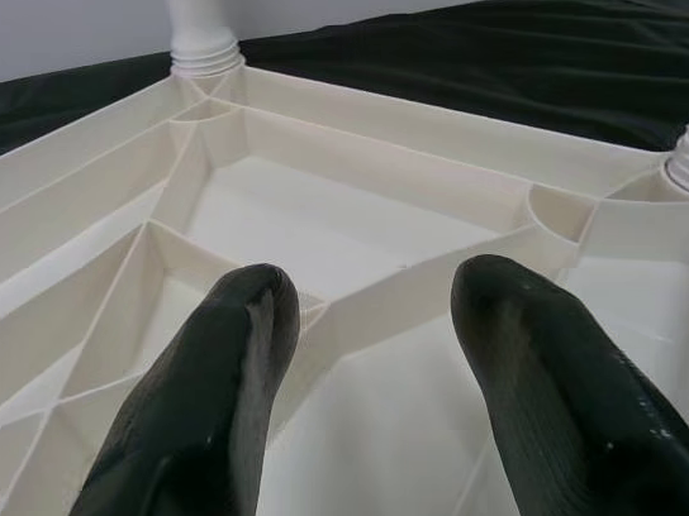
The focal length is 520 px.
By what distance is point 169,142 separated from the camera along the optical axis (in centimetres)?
28.7

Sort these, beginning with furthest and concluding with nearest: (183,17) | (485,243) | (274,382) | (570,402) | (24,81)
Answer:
(24,81) → (183,17) → (485,243) → (274,382) → (570,402)

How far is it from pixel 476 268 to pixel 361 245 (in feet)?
0.48

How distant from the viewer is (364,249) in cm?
24.0

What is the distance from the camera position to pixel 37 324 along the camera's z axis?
7.29 inches

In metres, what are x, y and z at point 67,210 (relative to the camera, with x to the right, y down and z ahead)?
(-0.136, -0.023, 0.248)

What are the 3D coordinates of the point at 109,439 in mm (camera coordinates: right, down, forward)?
(-28, 21, 60)

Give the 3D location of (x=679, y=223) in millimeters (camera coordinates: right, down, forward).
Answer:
(134, -14, 208)

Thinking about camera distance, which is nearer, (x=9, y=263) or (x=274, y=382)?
(x=274, y=382)

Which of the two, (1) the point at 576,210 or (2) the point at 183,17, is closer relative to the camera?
(1) the point at 576,210

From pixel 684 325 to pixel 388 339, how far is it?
0.11 meters

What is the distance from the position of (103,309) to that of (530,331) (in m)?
0.17

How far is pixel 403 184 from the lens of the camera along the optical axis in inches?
10.24

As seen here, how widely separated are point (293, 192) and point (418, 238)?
76 millimetres

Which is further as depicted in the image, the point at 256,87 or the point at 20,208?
the point at 256,87

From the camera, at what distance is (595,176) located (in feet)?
0.76

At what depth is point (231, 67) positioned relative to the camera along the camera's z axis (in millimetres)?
327

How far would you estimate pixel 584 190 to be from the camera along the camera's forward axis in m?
0.24

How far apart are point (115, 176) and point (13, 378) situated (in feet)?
0.40

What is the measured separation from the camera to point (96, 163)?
0.26 meters

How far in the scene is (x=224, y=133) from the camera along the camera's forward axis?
11.77 inches

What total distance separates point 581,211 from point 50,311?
0.698 feet

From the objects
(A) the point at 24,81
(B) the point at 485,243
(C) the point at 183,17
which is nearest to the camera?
(B) the point at 485,243
